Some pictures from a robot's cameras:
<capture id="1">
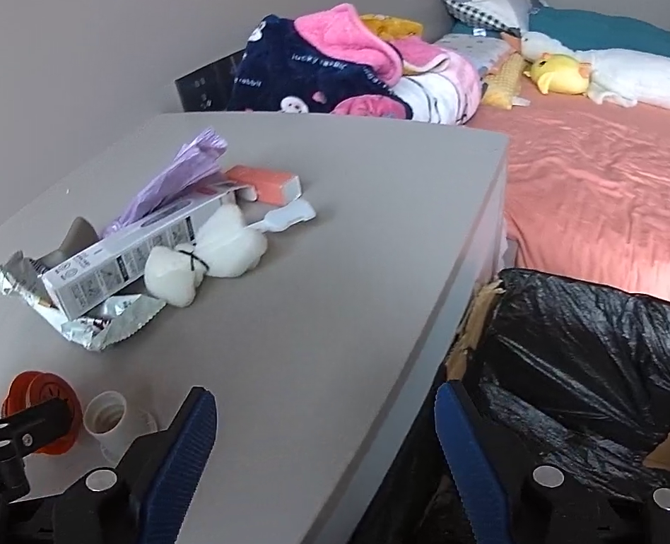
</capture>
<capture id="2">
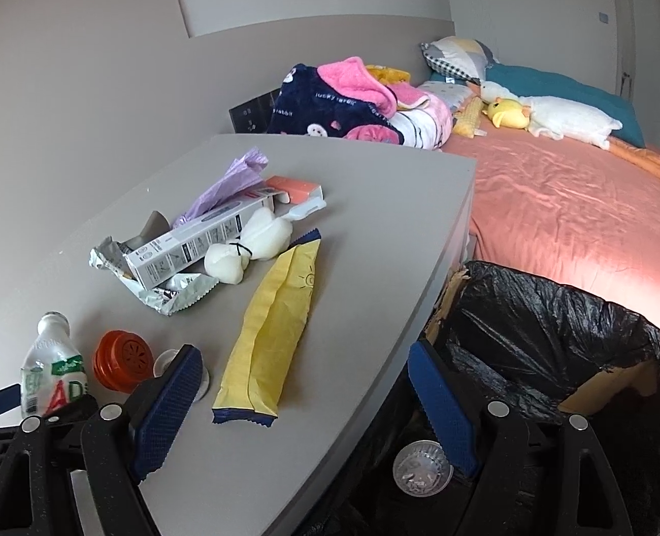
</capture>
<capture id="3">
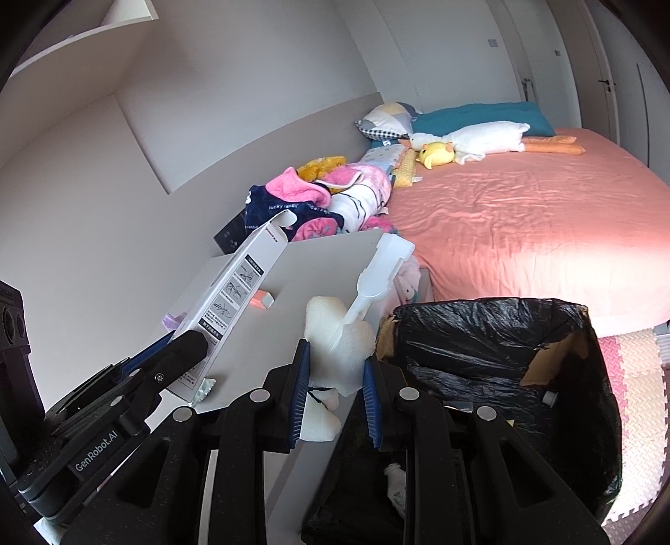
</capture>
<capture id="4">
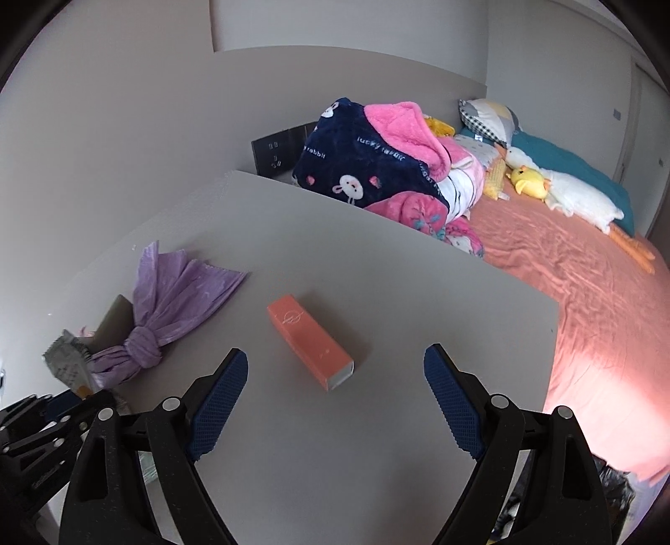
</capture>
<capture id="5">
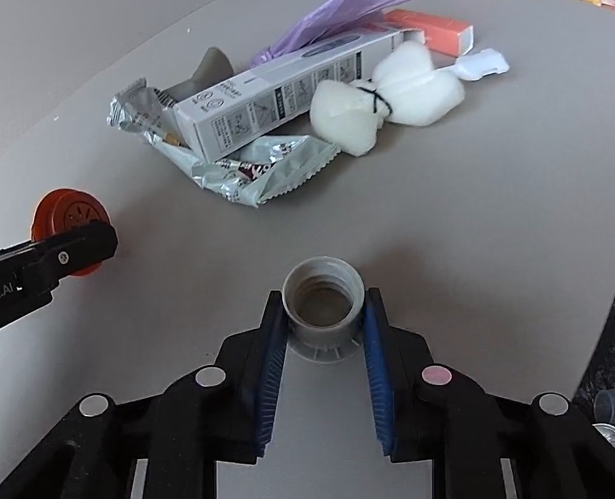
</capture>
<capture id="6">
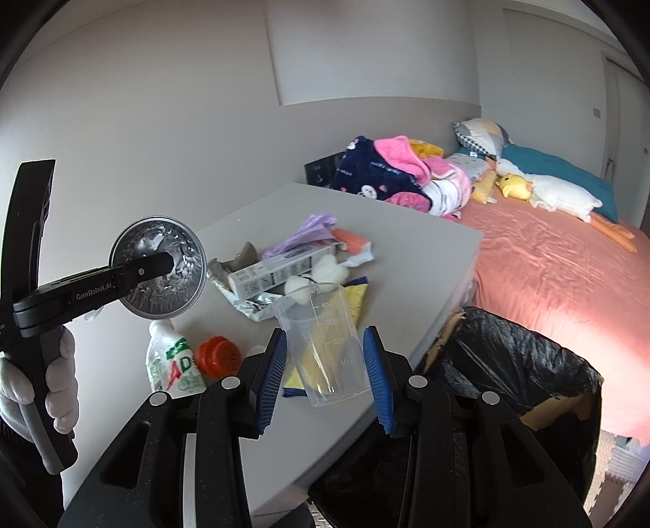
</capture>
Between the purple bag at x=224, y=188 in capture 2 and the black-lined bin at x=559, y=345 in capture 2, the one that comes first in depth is the purple bag.
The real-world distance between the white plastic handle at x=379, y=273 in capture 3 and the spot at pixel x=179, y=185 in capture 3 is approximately 26.4 inches.
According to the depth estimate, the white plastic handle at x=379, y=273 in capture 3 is 4.4 inches from the camera.
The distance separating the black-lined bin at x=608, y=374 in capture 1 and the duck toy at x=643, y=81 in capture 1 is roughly 50.4 inches.
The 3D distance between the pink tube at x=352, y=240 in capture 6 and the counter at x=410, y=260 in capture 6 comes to 3.4 inches.
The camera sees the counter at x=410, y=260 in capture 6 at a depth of 12.8 inches.
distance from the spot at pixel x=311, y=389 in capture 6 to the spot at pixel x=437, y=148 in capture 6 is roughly 39.7 inches
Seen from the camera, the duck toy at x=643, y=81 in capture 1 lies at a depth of 41.9 inches.
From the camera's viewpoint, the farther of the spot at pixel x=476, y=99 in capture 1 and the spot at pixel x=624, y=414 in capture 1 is the spot at pixel x=476, y=99 in capture 1.
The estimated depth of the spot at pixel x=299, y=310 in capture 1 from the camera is 9.3 inches.
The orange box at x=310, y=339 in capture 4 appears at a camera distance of 5.7 inches.
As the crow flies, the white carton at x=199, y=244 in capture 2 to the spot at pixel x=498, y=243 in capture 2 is 27.0 inches.
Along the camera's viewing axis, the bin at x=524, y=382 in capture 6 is 11.7 inches out.
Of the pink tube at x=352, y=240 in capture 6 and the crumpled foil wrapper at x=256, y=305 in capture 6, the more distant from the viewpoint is the pink tube.
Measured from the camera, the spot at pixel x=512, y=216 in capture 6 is 35.4 inches away.
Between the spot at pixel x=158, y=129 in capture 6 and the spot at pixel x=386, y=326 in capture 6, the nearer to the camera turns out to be the spot at pixel x=386, y=326 in capture 6.
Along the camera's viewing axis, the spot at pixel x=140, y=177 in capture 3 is 17.8 inches out.
